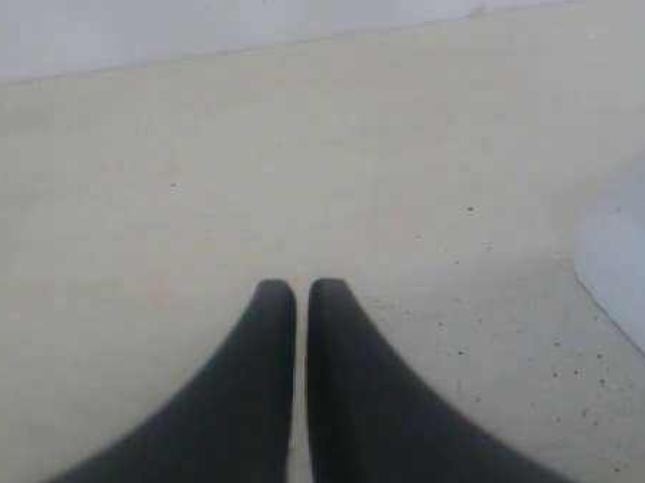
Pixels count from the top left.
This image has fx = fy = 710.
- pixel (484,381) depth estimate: 35.1 cm
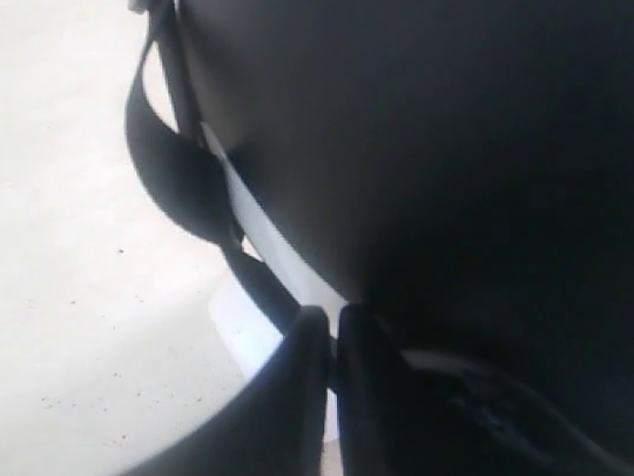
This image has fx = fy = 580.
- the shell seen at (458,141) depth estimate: 9.1 cm
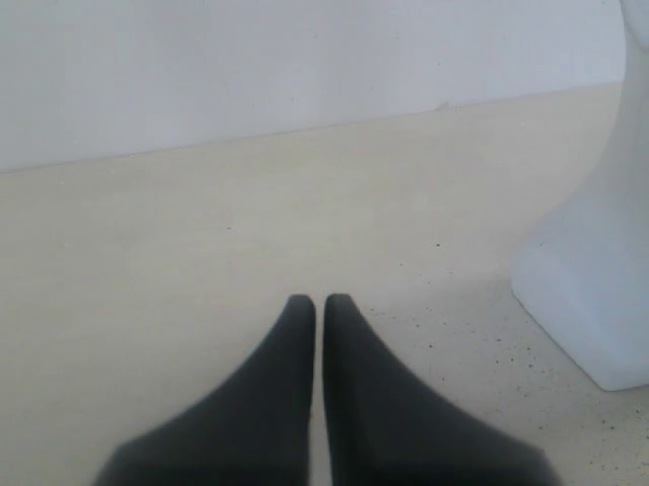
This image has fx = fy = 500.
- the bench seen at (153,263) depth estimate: 46.0 cm
